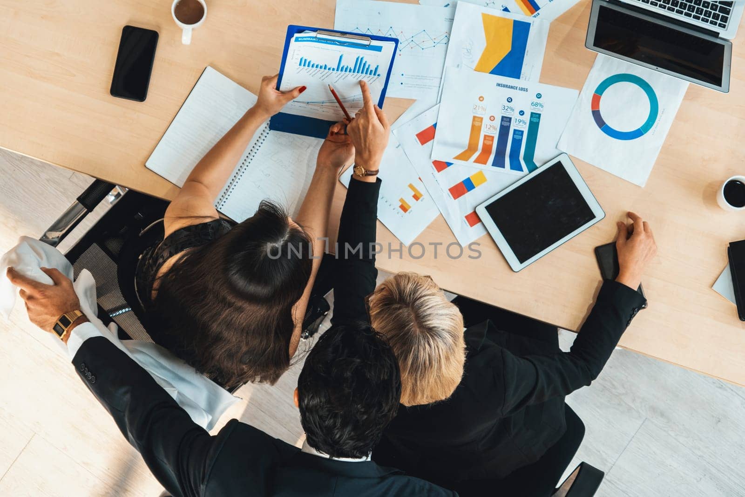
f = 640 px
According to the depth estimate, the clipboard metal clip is 1.2 m from the camera.
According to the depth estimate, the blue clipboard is 1.3 m from the camera.
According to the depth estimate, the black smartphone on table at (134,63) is 1.3 m from the camera.
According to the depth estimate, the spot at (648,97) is 1.3 m from the camera.
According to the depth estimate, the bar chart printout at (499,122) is 1.3 m from the camera.
